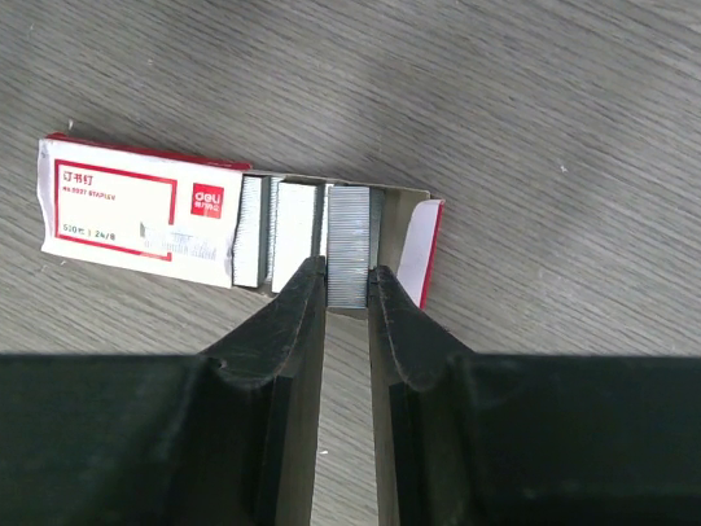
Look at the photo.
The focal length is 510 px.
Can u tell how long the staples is Approx. 36 mm.
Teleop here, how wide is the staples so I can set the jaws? Approx. 12 mm.
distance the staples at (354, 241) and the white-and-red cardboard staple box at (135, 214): Approx. 71 mm.
